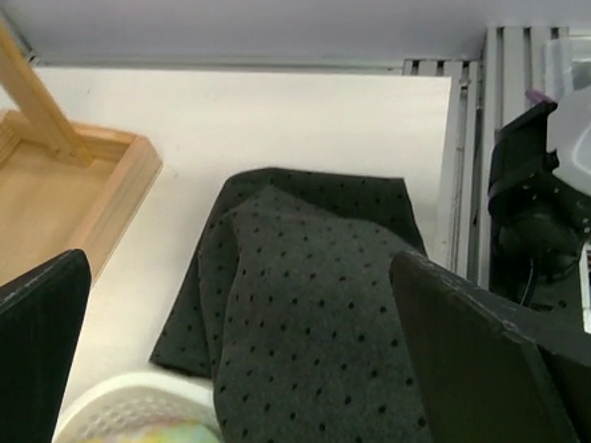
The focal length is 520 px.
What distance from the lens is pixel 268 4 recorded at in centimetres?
68.7

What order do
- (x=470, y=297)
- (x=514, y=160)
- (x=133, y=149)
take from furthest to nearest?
1. (x=133, y=149)
2. (x=514, y=160)
3. (x=470, y=297)

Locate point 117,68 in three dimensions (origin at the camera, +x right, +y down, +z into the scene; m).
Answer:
(-0.259, -0.224, 0.729)

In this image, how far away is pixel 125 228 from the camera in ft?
1.853

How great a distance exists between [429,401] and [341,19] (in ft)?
2.094

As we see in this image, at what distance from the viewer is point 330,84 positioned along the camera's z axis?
2.115 feet

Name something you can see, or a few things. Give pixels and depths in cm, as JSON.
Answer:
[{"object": "skirt", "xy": [336, 342], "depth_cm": 33.1}]

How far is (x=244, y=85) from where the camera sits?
66.7 centimetres

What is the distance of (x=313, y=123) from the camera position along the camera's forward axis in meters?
0.613

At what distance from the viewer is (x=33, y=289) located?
108 mm

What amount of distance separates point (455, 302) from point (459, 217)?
1.449 feet

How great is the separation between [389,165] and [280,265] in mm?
230

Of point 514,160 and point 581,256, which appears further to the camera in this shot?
point 581,256

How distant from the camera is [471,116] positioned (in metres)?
0.604

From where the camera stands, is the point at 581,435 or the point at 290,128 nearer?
the point at 581,435

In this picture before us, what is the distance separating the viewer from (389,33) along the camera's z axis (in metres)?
0.689

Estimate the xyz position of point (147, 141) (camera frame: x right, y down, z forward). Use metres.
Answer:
(-0.168, -0.090, 0.572)

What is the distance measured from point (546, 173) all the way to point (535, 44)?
0.346 meters
